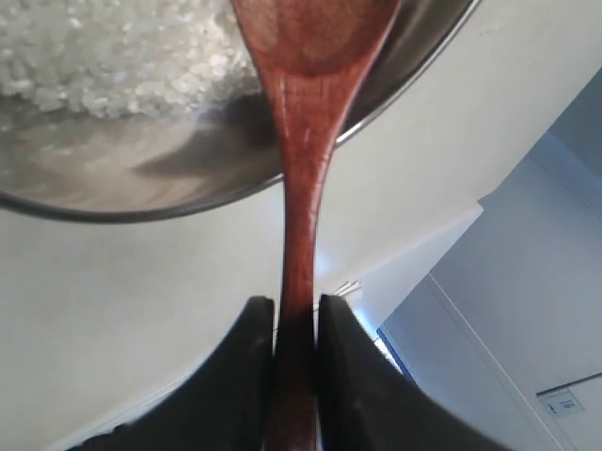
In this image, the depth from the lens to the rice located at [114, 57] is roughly 108 millimetres.
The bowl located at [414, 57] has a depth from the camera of 126 millimetres.
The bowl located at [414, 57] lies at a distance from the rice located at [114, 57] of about 76 millimetres.
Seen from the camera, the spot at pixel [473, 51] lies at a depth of 300 millimetres.
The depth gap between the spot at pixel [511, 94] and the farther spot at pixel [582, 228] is 585 millimetres.
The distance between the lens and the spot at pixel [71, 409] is 416 millimetres.
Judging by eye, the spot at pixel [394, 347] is 1857 millimetres from the camera.
